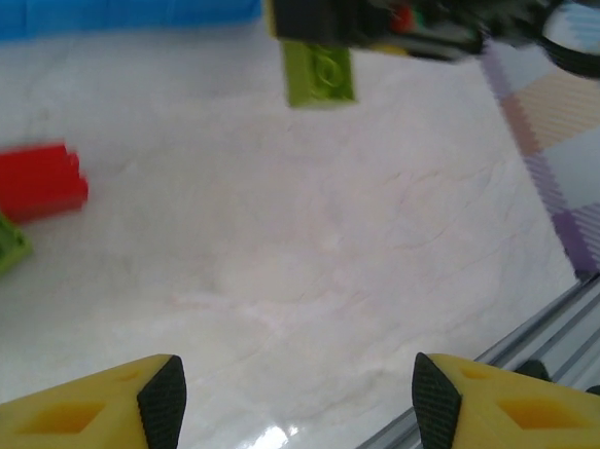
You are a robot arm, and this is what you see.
how much to move the arm left or right and up or down so it lines up with the lime green brick seen at (318, 70)
Roughly is fine. right 1 cm / up 5 cm
In the end effector's frame, what displacement reaches the blue bin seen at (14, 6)? Roughly is fine. left 15 cm / up 8 cm / forward 18 cm
From the tips of the fingers, how far forward along the approach axis is the lime green brick seen at (318, 70)? Roughly is fine. approx. 14 cm
